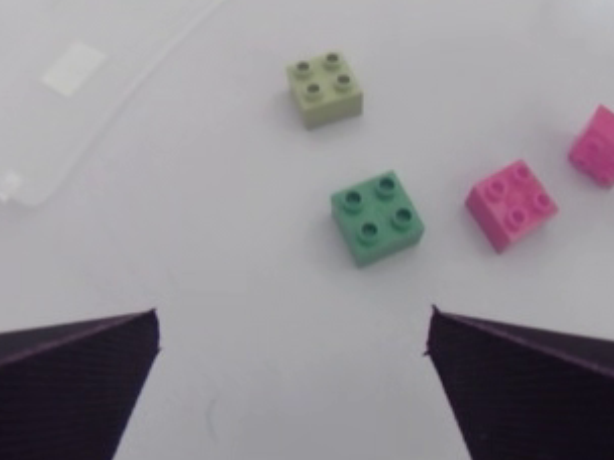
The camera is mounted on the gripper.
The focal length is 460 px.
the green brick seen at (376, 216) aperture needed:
32mm
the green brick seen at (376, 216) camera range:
193mm
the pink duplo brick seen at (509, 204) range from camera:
190mm
